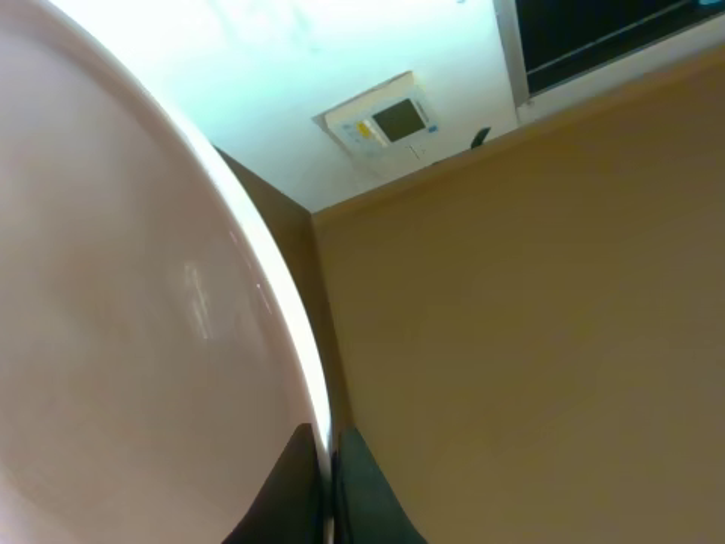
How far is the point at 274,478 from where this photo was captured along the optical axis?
70mm

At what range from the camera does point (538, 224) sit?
73.5 centimetres

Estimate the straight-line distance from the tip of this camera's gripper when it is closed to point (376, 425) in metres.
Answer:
0.68

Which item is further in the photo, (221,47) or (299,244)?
(299,244)

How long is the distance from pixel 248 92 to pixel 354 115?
0.478 ft

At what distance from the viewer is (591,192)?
0.72 meters

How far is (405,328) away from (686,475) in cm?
38.8

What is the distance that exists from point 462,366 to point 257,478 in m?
0.64

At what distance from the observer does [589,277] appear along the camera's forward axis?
0.70 metres

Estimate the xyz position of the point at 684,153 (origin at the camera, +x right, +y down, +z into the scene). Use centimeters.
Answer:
(43.4, -16.1, 69.2)

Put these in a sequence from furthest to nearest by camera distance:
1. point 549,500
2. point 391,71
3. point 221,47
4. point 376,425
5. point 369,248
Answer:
point 369,248 → point 376,425 → point 549,500 → point 391,71 → point 221,47

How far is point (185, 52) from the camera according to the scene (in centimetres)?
48.0

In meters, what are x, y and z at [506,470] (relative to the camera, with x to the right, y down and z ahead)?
(0.194, 0.269, 0.677)

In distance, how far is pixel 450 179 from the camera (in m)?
0.80

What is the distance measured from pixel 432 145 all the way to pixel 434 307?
24.5cm

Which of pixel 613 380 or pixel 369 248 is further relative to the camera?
pixel 369 248

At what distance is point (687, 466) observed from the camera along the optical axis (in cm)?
61.6

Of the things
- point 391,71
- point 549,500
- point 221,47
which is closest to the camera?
point 221,47

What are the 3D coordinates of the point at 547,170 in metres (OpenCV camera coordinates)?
(0.273, -0.152, 0.748)

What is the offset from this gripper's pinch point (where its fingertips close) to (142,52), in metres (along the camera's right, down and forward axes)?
(-0.210, -0.252, 0.372)

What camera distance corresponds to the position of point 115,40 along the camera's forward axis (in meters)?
0.45

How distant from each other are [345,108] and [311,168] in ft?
0.45

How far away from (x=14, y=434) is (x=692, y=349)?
2.362 ft

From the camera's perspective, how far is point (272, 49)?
0.51 m

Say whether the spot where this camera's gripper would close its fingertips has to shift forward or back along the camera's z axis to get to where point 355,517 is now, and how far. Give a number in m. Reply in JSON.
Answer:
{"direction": "back", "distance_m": 0.034}

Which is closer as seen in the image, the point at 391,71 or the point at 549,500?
the point at 391,71

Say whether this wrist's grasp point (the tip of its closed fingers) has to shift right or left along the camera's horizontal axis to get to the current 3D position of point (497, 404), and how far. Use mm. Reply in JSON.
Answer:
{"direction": "right", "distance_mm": 195}
